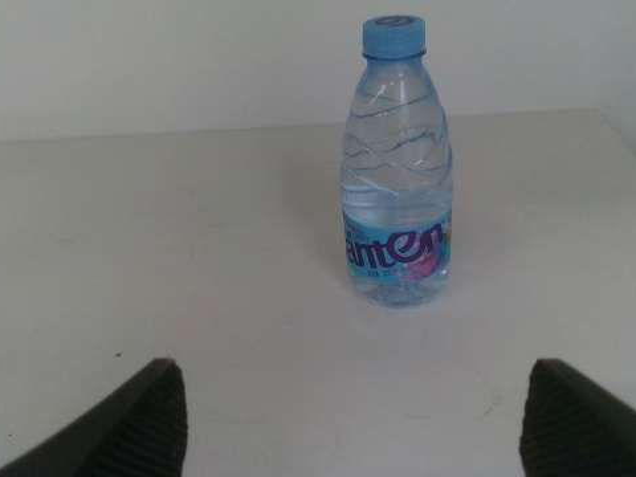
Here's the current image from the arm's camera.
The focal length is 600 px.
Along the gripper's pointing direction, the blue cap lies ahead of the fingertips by 19.8 centimetres.
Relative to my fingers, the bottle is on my right.
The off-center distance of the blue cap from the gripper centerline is 2.6 centimetres to the right.
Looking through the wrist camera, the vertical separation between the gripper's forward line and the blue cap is 6.3 centimetres up.
